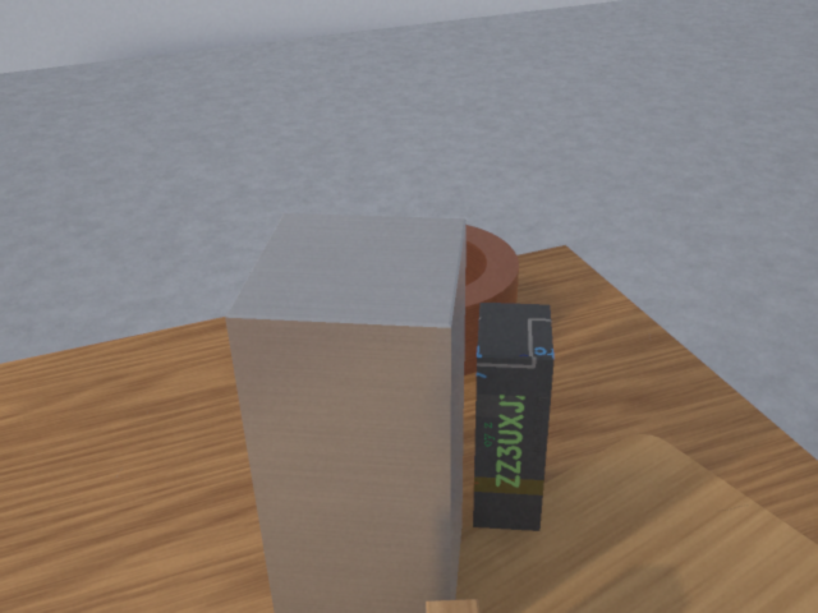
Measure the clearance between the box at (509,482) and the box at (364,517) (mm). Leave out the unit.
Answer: 5
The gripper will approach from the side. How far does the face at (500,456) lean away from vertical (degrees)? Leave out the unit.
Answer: 0
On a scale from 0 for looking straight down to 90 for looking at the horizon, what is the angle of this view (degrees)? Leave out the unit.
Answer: 58
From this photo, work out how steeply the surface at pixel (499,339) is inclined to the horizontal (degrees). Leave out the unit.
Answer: 0
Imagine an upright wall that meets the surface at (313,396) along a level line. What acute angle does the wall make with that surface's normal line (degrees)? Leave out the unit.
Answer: 90
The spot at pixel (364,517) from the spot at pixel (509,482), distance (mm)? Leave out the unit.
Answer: 100
